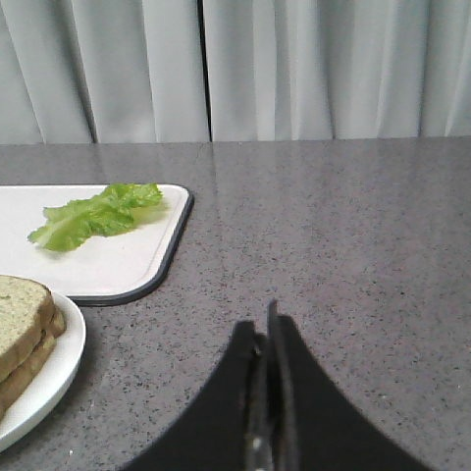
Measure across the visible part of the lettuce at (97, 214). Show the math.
True size ≈ 14.7 cm
Opposite edges: (27, 238), (160, 194)
Size in pixels = √((160 − 27)² + (238 − 194)²) = 140 px
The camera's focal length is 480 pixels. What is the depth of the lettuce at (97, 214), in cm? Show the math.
Depth = focal length × true size / size in pixels = 480 × 14.7 / 140 = 50.4 cm
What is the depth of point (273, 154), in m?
0.742
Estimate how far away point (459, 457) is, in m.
0.290
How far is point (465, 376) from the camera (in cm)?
34.4
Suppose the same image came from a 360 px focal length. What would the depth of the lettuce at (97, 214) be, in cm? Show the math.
Depth = focal length × true size / size in pixels = 360 × 14.7 / 140 = 37.8 cm
